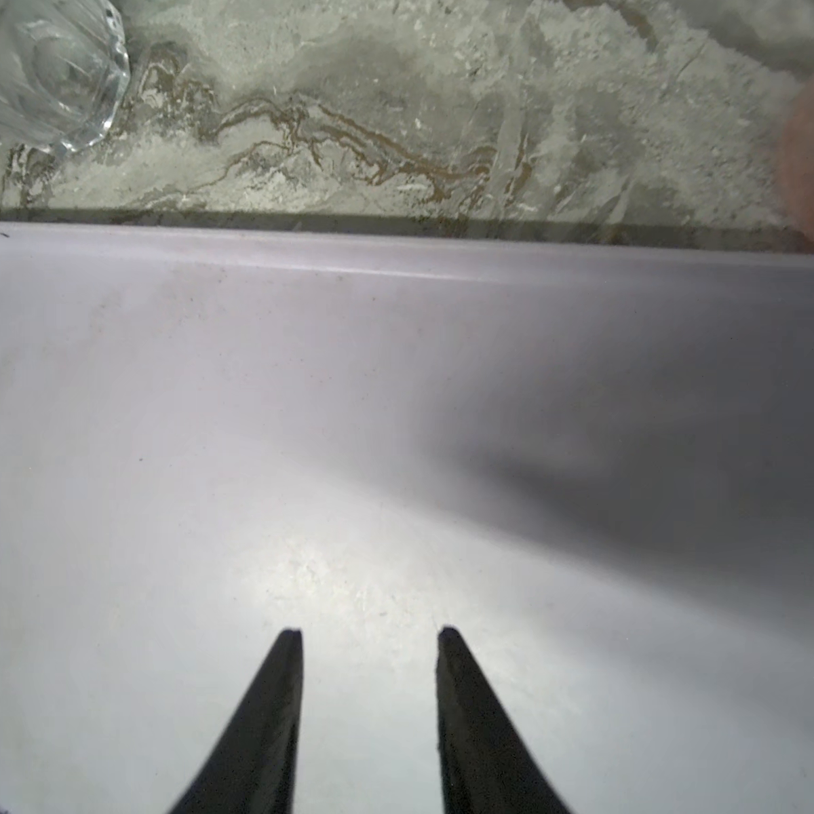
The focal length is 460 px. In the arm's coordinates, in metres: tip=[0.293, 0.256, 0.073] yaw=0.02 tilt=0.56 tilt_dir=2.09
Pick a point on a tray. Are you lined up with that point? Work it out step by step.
Tray: pixel (163, 422)
Where the gripper would land: (429, 565)
Gap right in the image ≈ -0.109 m
Gap up in the image ≈ 0.042 m
Image right, in the arm's axes = (cos(yaw), sin(yaw)) = (cos(0.02), sin(0.02)) = (1.000, 0.020)
Image up, in the arm's axes = (-sin(yaw), cos(yaw)) = (-0.020, 1.000)
Move = gap right * image right + gap up * image up = -0.109 * (1.000, 0.020) + 0.042 * (-0.020, 1.000) = (-0.110, 0.040) m
New position = tip + move = (0.293, 0.256) + (-0.110, 0.040) = (0.183, 0.296) m
Length of the move = sqrt((-0.110)^2 + 0.040^2) = 0.117 m
Lined up (within 0.02 m)? 0.117 >= 0.02, so no
